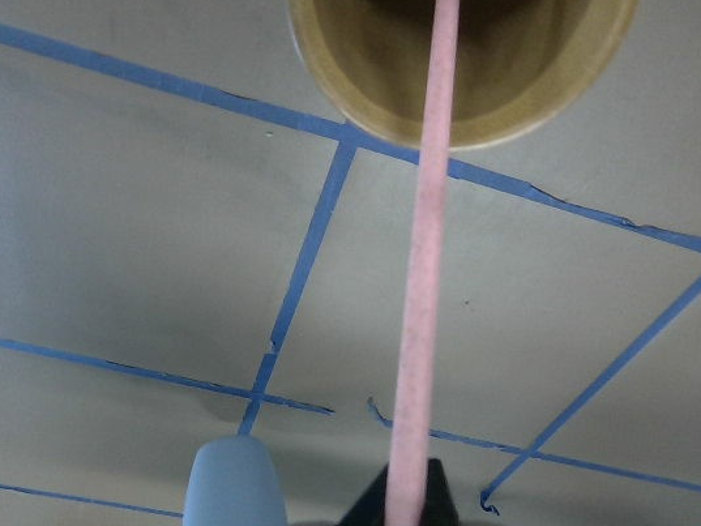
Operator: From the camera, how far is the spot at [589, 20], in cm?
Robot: 18.1
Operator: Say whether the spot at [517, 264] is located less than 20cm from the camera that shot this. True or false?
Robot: False
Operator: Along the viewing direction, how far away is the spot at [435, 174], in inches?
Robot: 5.9
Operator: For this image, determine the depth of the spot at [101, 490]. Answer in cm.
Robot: 59.1
